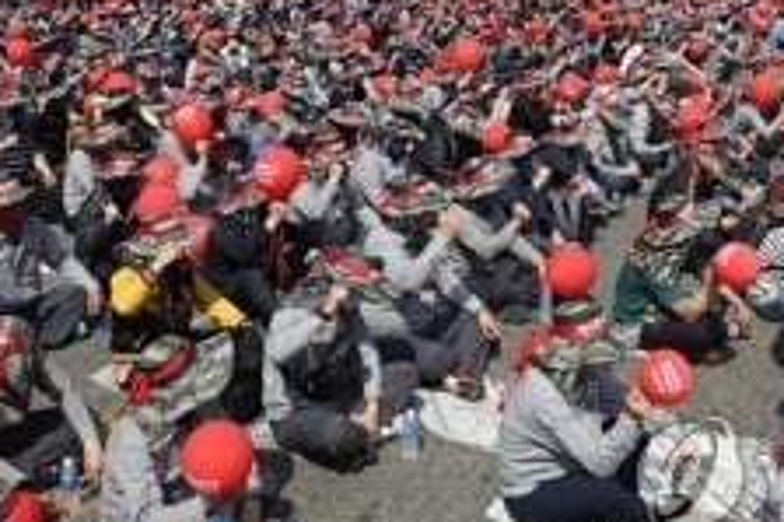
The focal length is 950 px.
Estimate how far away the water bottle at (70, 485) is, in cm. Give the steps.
Edge pixels: (71, 456), (71, 513)
Physical span ≈ 31.4 cm
Span in the image = 513 - 456 = 57 px
Depth = focal length · physical span / span in the image = 950 · 31.4 / 57 = 523.3 cm
